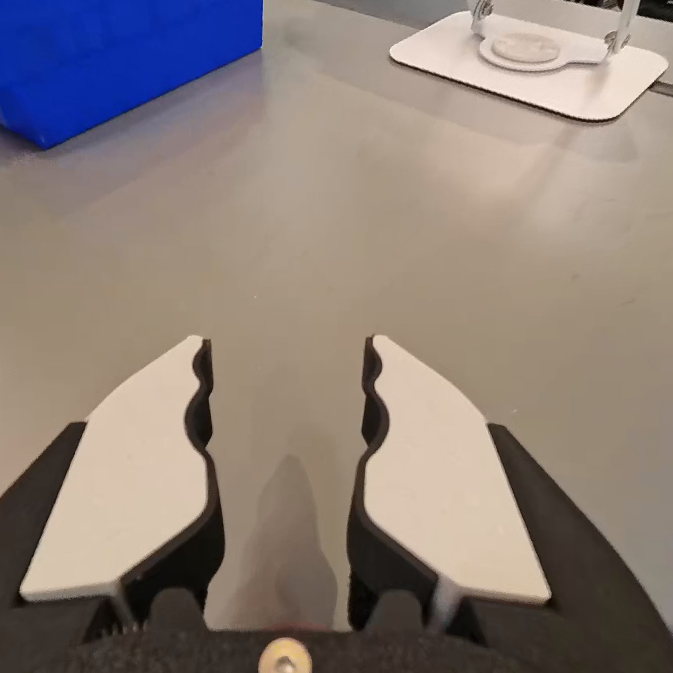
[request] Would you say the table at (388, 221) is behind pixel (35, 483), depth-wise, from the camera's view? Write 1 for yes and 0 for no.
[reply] 1
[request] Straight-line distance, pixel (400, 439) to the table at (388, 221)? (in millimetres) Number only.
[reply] 236
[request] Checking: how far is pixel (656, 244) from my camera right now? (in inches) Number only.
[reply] 12
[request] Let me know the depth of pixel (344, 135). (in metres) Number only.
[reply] 0.37
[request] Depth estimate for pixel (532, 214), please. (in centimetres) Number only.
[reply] 31
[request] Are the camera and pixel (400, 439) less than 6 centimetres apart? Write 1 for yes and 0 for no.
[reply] 0
